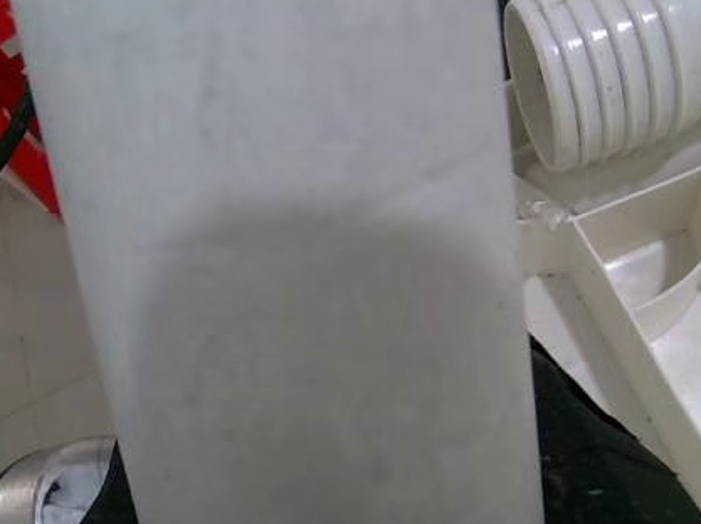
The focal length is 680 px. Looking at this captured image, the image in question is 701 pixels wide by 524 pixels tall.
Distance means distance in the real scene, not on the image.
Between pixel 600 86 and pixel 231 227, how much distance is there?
0.796 feet

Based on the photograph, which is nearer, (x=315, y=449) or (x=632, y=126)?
(x=315, y=449)

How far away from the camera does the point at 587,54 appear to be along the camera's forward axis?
0.903 ft

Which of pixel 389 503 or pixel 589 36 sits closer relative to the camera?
pixel 389 503

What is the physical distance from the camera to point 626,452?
0.231 feet

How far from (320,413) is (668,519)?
0.111 ft

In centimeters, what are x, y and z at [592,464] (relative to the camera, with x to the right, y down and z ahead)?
(2.3, 2.0, 6.7)

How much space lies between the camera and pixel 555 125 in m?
0.259

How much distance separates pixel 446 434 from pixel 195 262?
0.078 feet

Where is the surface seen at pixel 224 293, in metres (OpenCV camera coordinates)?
(-0.010, 0.002, 0.052)

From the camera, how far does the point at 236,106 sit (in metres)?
0.050

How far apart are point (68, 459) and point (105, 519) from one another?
288mm

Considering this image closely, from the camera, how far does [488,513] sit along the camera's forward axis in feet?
0.185

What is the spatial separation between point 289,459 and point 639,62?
0.842ft

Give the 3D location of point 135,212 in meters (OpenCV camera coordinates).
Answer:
(-0.017, -0.004, 0.052)

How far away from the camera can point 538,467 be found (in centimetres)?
6.3

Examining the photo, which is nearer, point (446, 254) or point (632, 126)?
point (446, 254)

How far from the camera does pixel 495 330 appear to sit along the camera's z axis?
0.188 ft

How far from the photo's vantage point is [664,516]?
6.3 cm

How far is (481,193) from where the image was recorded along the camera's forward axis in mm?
57
